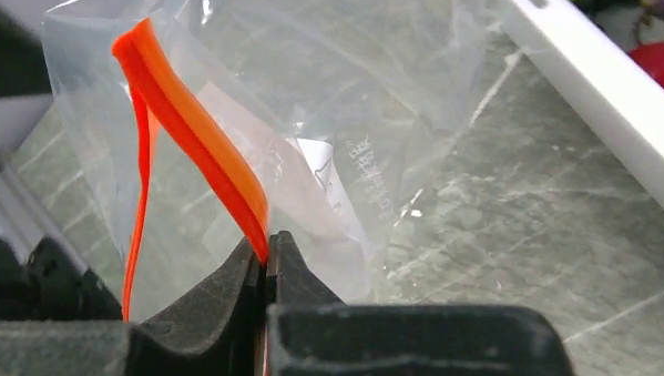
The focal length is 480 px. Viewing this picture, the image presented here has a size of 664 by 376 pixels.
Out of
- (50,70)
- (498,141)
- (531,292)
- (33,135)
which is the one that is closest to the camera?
(50,70)

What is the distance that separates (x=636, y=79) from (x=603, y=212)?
0.489 ft

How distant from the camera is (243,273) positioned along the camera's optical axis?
103 mm

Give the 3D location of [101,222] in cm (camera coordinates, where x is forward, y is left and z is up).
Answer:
(53.8, 27.0, -4.0)

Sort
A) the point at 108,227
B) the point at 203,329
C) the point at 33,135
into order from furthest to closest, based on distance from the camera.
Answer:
the point at 33,135
the point at 108,227
the point at 203,329

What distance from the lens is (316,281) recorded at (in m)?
0.10

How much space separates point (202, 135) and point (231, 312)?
0.04 m

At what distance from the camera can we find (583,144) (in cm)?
39.5

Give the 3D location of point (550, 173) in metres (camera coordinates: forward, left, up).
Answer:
(0.396, -0.171, 0.012)

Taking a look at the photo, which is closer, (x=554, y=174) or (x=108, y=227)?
(x=554, y=174)

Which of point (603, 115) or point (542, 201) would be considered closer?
point (603, 115)

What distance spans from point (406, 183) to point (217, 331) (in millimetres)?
348

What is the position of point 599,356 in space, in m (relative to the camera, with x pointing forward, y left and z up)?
(0.348, -0.182, -0.116)

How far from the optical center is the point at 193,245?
0.48 meters

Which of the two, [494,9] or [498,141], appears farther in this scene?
[494,9]

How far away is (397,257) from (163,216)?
0.849 feet

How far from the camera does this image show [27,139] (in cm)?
63.4

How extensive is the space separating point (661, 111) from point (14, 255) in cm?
50.2

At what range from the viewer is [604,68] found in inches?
10.27

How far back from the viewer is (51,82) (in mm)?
232

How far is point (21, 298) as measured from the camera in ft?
1.34

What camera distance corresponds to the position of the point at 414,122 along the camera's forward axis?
400mm

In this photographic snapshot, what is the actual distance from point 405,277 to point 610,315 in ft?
0.47
